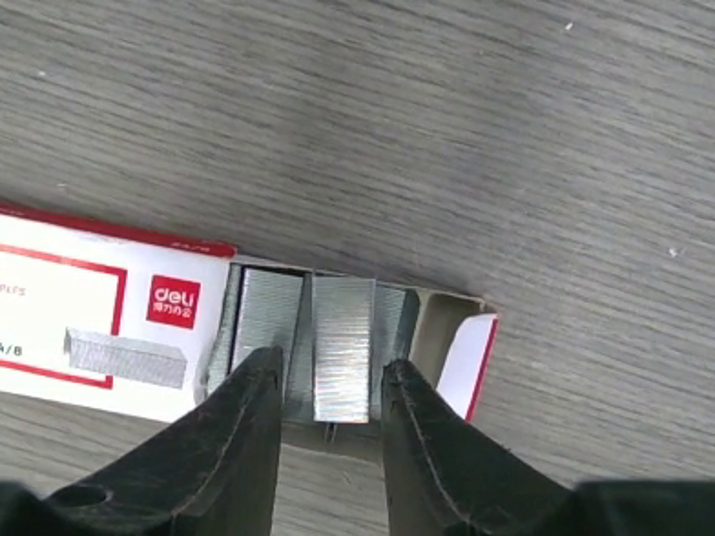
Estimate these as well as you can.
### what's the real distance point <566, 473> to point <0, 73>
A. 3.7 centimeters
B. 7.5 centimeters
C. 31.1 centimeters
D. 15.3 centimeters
D. 15.3 centimeters

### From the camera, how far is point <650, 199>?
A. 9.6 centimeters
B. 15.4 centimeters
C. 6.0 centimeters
B. 15.4 centimeters

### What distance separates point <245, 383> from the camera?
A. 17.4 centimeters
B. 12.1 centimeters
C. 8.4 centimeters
B. 12.1 centimeters

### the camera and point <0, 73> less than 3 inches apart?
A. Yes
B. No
B. No

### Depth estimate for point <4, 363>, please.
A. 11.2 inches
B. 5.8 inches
B. 5.8 inches

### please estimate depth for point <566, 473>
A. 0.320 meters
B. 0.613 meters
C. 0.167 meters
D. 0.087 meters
C. 0.167 meters

